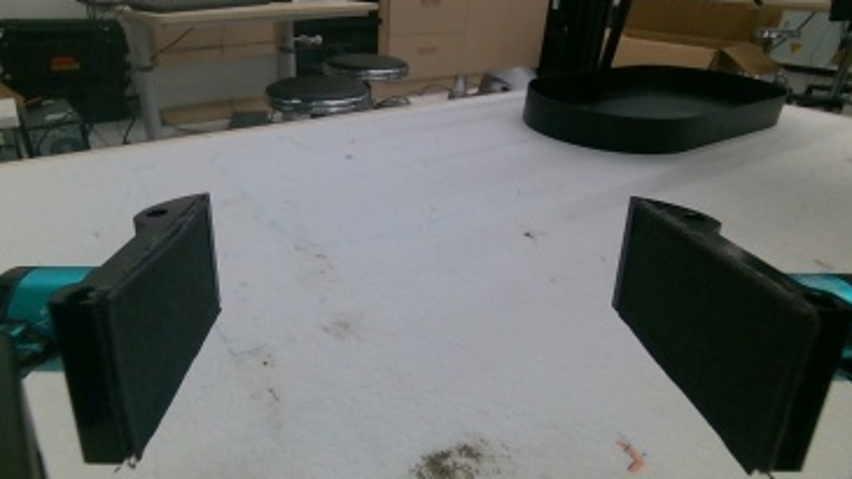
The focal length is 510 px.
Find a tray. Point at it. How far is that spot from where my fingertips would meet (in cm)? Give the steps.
Where the fingertips would meet: at (409, 232), depth ~ 11.4 cm
Tray: at (577, 115), depth ~ 42.6 cm
Ahead = object depth - fingertip depth = 42.6 - 11.4 = 31.2 cm
Right of the fingertips ~ 16.8 cm
Down from the fingertips ~ -7.8 cm
Straight-line distance = sqrt(ahead**2 + right**2 + down**2) = sqrt(31.2**2 + 16.8**2 + (-7.8)**2) = 36.3 cm
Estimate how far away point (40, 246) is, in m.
0.266
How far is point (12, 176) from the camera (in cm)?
35.2
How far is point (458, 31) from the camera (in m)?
2.521
